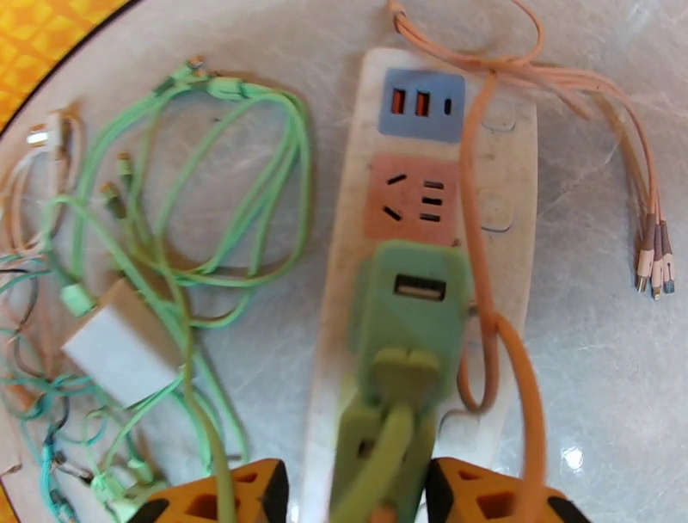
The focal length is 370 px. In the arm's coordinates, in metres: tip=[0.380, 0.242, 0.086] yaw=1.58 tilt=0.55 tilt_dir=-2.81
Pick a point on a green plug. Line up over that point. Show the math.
Green plug: at (412, 318)
Spot straight below the gripper: (364, 461)
Gap right in the picture ≈ 0.012 m
Gap up in the picture ≈ 0.040 m
Picture right, in the arm's axes = (cos(yaw), sin(yaw)) = (cos(1.58), sin(1.58)) = (-0.009, 1.000)
Picture up, in the arm's axes = (-sin(yaw), cos(yaw)) = (-1.000, -0.009)
Move = gap right × picture right + gap up × picture up = 0.012 × (-0.009, 1.000) + 0.040 × (-1.000, -0.009) = (-0.040, 0.012) m
Target = tip + move = (0.380, 0.242) + (-0.040, 0.012) = (0.340, 0.254) m
Length of the move = √((-0.040)² + 0.012²) = 0.042 m
Lined up already (within 0.02 m)? 0.042 ≥ 0.02, so no
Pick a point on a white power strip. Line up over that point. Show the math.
White power strip: at (516, 172)
Spot straight below the gripper: (364, 461)
Gap right in the picture ≈ 0.053 m
Gap up in the picture ≈ 0.092 m
Picture right, in the arm's axes = (cos(yaw), sin(yaw)) = (cos(1.58), sin(1.58)) = (-0.009, 1.000)
Picture up, in the arm's axes = (-sin(yaw), cos(yaw)) = (-1.000, -0.009)
Move = gap right × picture right + gap up × picture up = 0.053 × (-0.009, 1.000) + 0.092 × (-1.000, -0.009) = (-0.092, 0.052) m
Target = tip + move = (0.380, 0.242) + (-0.092, 0.052) = (0.288, 0.294) m
Length of the move = √((-0.092)² + 0.052²) = 0.106 m
Lined up already (within 0.02 m)? 0.106 ≥ 0.02, so no
